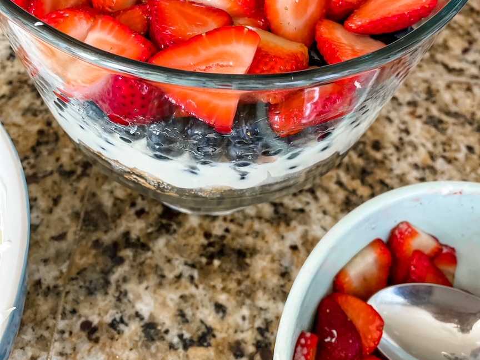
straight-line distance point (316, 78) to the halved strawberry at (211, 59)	51 millimeters
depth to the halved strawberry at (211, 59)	338 millimeters
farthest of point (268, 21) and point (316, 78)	Point (268, 21)
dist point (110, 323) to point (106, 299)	12 millimeters
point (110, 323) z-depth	390 millimeters
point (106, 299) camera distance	398 millimeters
